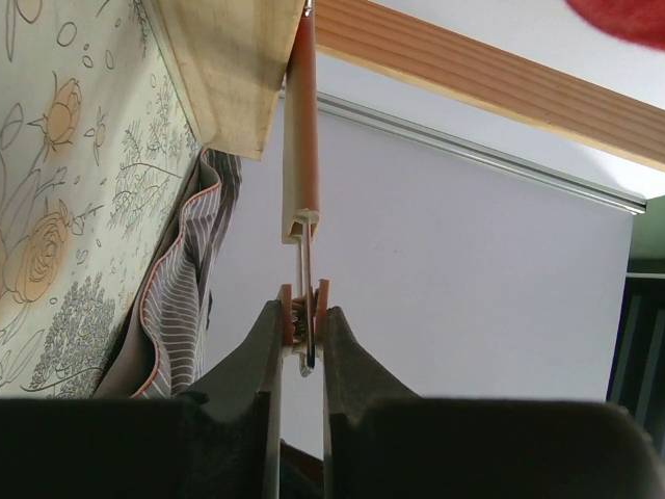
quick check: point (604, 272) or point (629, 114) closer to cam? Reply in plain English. Should be point (629, 114).
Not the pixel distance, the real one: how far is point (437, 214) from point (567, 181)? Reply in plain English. That's roughly 32.2 cm.
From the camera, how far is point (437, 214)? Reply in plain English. About 98.0 cm from the camera.
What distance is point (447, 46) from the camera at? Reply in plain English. 37.0 cm.
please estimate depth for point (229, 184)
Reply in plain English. Point (229, 184) sits about 39.6 cm away.
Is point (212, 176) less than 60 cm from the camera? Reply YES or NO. YES
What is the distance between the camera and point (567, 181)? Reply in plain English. Roughly 103.6 cm.
